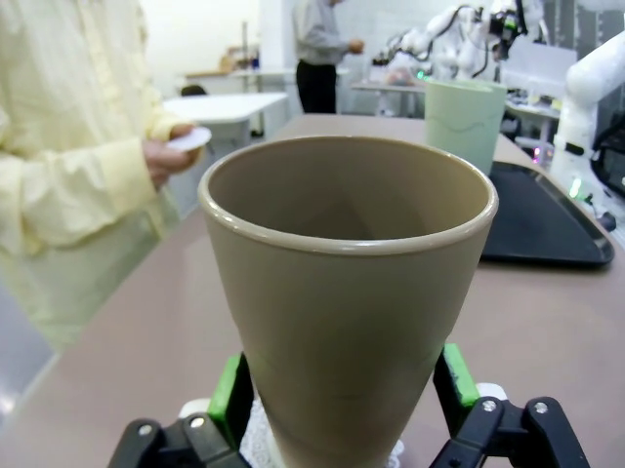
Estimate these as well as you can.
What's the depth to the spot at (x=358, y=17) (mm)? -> 4213 millimeters
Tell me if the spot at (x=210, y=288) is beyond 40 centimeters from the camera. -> No
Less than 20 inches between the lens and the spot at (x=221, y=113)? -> No
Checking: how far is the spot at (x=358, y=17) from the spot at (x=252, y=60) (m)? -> 1.793 meters
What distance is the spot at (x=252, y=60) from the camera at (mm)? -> 3605 millimeters
